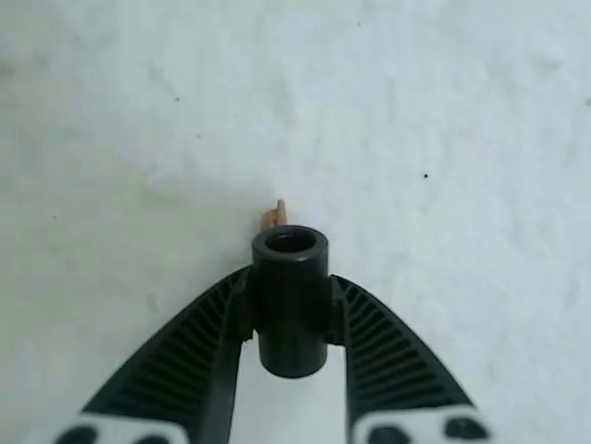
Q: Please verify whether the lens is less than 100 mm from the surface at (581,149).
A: no
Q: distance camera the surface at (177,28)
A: About 126 mm.
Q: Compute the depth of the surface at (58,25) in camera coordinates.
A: The depth is 123 mm.
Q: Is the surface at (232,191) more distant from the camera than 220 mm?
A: no
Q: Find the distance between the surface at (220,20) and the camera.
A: Somewhere near 126 mm.
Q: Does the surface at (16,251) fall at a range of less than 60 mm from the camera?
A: no
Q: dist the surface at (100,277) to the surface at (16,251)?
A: Best guess: 23 mm.
